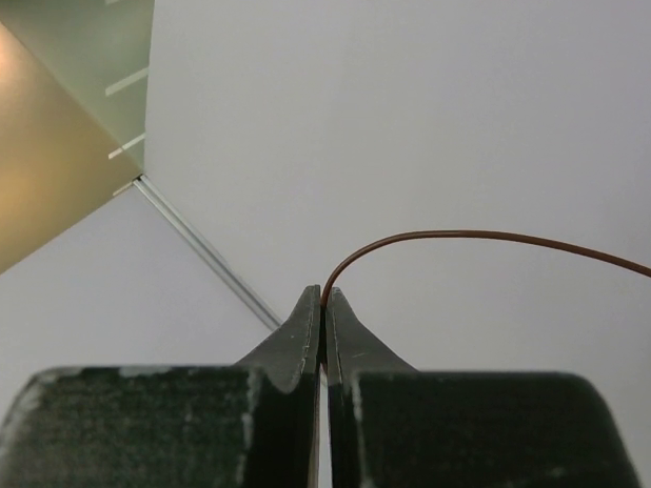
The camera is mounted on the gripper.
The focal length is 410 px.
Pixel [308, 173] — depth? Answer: Approximately 53.3 cm.
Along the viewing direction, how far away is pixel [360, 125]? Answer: Approximately 42.6 cm.
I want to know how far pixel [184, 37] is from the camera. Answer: Approximately 53.9 cm.
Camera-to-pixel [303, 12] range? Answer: Approximately 39.4 cm.
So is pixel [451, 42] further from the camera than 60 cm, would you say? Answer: No.
